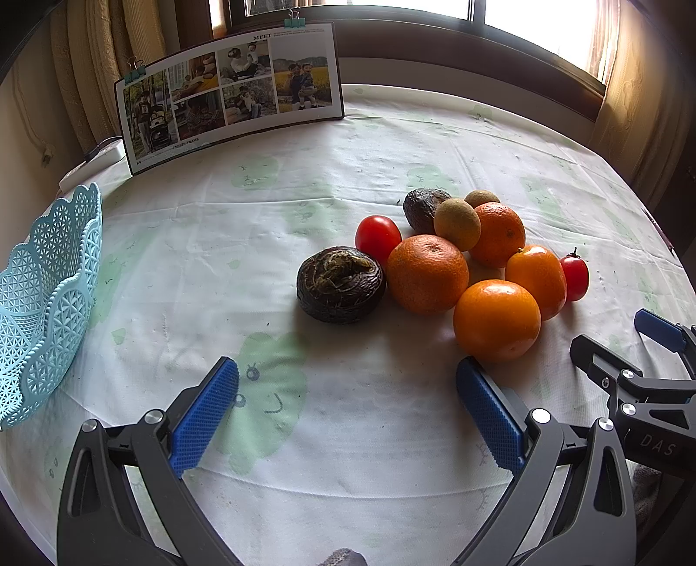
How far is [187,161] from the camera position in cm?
25.0

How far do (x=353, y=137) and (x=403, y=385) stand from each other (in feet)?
0.81

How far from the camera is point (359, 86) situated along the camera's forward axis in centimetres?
33.3

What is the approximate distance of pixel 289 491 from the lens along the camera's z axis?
8.2cm

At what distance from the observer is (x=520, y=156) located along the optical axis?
25.4 centimetres

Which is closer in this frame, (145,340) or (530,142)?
(145,340)

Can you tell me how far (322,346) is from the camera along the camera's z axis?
120mm

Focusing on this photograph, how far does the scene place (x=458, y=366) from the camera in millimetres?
106

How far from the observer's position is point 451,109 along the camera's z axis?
13.02 inches

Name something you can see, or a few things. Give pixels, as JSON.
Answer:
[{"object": "pale blue lattice plastic basket", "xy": [41, 300]}]

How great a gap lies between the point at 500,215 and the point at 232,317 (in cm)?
15.7

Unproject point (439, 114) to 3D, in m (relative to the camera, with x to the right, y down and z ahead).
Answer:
(0.139, -0.254, 0.321)

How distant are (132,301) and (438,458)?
195 mm

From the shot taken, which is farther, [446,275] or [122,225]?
[122,225]

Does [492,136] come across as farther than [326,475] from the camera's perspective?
Yes

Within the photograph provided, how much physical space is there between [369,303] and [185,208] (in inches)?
6.97

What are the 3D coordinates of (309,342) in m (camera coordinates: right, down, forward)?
(-0.017, 0.026, 0.121)

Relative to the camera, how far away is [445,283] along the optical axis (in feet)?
0.36
